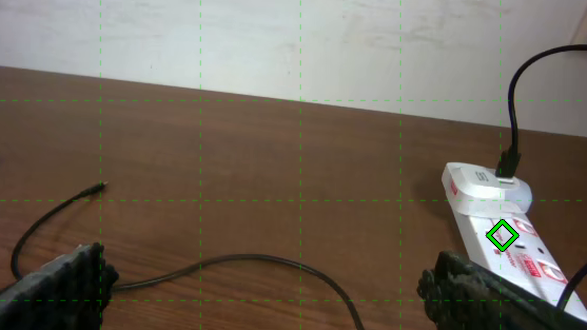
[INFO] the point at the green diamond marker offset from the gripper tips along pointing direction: 176 mm
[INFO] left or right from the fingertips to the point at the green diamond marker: Right
